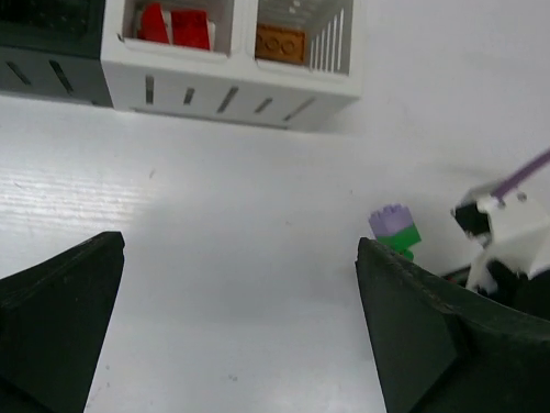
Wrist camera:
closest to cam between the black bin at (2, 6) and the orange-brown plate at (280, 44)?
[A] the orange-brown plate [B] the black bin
B
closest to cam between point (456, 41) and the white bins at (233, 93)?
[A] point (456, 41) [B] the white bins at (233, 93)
B
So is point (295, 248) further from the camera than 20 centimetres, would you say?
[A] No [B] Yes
B
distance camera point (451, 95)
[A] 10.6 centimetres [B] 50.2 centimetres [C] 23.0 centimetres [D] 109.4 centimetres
B
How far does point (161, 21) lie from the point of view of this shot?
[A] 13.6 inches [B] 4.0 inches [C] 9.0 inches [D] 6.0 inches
A
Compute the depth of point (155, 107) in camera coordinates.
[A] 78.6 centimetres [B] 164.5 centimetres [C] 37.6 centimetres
C
